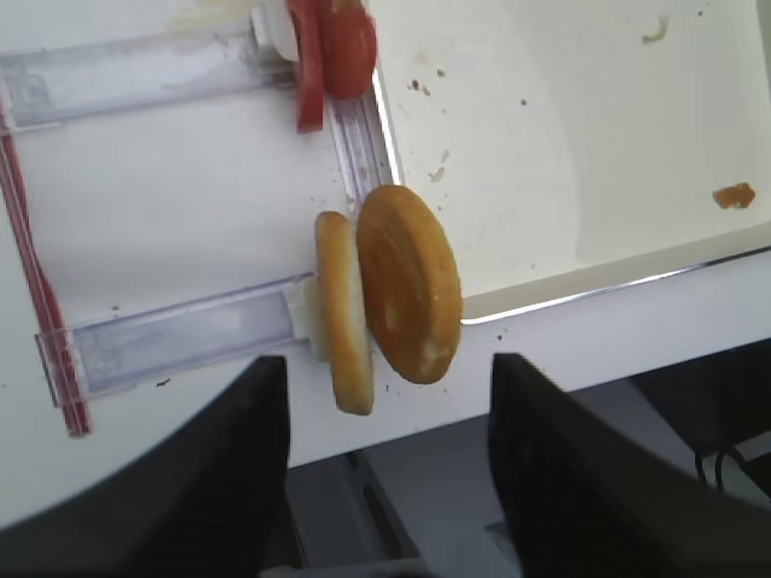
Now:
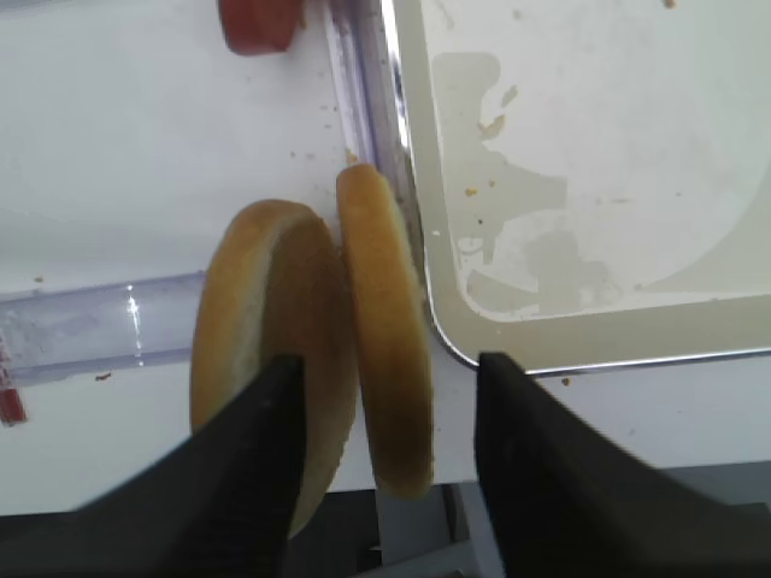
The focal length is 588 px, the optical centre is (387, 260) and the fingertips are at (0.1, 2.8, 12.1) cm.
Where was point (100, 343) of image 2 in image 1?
[164, 354]
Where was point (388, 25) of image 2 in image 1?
[381, 113]
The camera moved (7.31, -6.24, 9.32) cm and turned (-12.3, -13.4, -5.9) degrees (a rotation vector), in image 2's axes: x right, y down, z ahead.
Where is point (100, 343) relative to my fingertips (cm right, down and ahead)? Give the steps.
Match in image 1: (164, 354)
Lens distortion: small
Corrected for the turn = (164, 354) rotated by (12.3, 13.4, 5.9) degrees = (311, 210)
Shift in x = 311 − 100 = 211 px
Pixels from centre = 311 − 387 = -76 px
Depth = (focal length × move right − pixels from centre × move ahead) ÷ shift = (588 × 7.31 − (-76) × 9.32) ÷ 211 = (4298.28 − (-708.32)) ÷ 211 = 5006.6 ÷ 211 = 23.7 cm
Right of the camera ≈ -11.4 cm
Down from the camera ≈ 3.3 cm
From the fingertips = (right, down, depth) − fingertips = (-11.4, 3.3, 23.7) − (0.1, 2.8, 12.1) = (-11.5, 0.5, 11.6) cm
Between the fingers? no
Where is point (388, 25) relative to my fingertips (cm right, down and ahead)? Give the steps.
Match in image 1: (381, 113)
Lens distortion: small
Corrected for the turn = (381, 113) rotated by (12.3, 13.4, 5.9) degrees = (551, -31)
Shift in x = 551 − 388 = 163 px
Pixels from centre = 551 − 387 = 164 px
Depth = (focal length × move right − pixels from centre × move ahead) ÷ shift = (588 × 7.31 − 164 × 9.32) ÷ 163 = (4298.28 − 1528.48) ÷ 163 = 2769.8 ÷ 163 = 17.0 cm
Right of the camera = (x − centre x) × depth ÷ focal length = (388 − 387) × 17.0 ÷ 588 = 0.0 cm
Down from the camera = (y − centre y) × depth ÷ focal length = (25 − 260) × 17.0 ÷ 588 = -6.8 cm
From the fingertips = (right, down, depth) − fingertips = (0.0, -6.8, 17.0) − (0.1, 2.8, 12.1) = (-0.1, -9.6, 4.9) cm
Between the fingers? no
